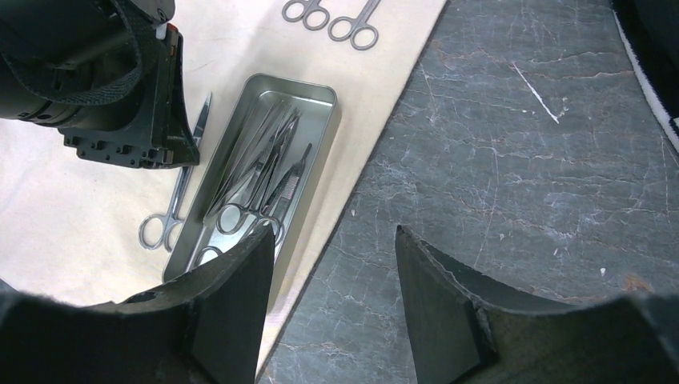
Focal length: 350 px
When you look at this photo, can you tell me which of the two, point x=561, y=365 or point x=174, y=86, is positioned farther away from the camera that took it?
Point x=174, y=86.
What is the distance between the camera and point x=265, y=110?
33.1 cm.
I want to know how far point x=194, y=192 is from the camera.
32.0 cm.
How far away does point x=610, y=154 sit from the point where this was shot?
27.3 cm.
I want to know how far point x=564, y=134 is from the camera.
28.3 cm.
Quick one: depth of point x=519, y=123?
29.2 cm.
